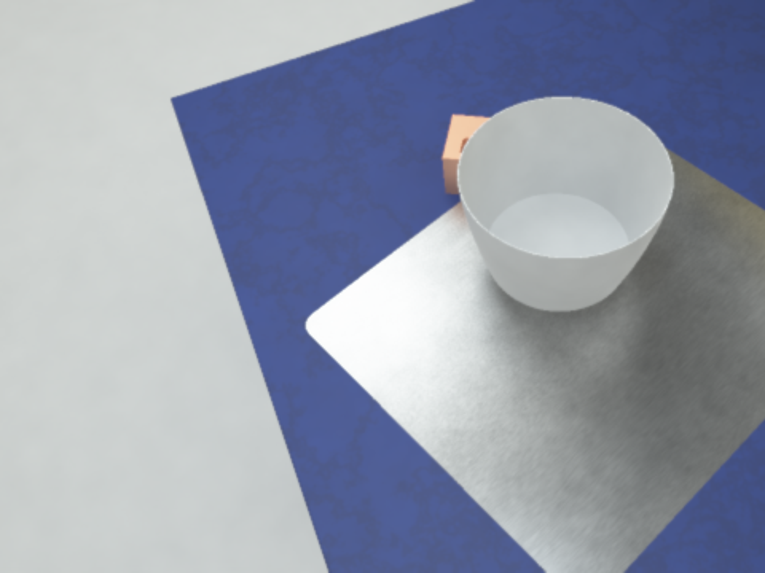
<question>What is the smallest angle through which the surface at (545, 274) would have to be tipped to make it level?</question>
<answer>81°.</answer>
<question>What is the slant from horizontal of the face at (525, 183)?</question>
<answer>75°.</answer>
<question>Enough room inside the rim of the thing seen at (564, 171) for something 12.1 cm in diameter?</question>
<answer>Yes.</answer>
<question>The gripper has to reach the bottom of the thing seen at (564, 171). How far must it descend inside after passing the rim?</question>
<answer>13.1 cm.</answer>
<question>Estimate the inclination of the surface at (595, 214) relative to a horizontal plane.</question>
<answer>1°.</answer>
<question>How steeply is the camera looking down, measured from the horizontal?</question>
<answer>55°.</answer>
